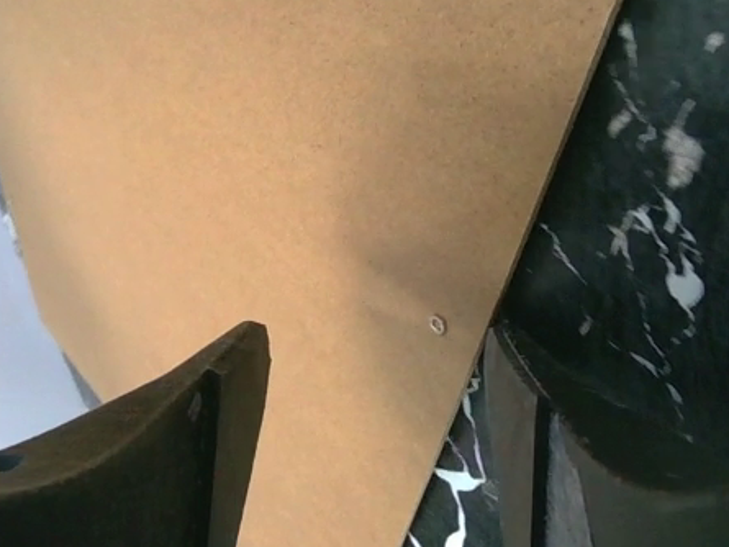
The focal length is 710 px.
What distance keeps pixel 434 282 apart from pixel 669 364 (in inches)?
2.16

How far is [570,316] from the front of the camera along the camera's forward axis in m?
0.13

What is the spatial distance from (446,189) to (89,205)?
0.22m

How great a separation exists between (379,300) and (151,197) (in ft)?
0.39

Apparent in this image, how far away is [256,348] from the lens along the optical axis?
137 millimetres

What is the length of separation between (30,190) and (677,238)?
0.35 meters

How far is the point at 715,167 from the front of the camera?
99 mm

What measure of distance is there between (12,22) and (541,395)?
279 mm

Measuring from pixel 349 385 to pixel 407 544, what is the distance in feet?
0.20

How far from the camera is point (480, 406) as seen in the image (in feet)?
0.55

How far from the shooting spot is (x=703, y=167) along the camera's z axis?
0.330ft

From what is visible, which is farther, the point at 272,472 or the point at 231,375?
the point at 272,472

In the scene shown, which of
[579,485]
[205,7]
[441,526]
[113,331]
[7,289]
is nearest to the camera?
[579,485]

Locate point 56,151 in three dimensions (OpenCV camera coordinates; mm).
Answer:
(-135, -54, 320)

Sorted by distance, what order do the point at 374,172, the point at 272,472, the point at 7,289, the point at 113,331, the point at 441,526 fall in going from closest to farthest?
the point at 374,172 < the point at 441,526 < the point at 272,472 < the point at 113,331 < the point at 7,289

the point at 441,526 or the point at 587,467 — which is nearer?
the point at 587,467

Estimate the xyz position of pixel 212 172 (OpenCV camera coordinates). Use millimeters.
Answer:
(-45, -30, 216)

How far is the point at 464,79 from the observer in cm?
12.6

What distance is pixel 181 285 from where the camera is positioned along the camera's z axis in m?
0.28

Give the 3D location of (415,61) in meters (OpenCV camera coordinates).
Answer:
(0.010, -0.040, 0.134)

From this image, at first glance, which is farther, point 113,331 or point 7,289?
point 7,289

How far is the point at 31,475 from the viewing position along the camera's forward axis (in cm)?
7.2

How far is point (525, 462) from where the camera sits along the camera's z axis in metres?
0.10
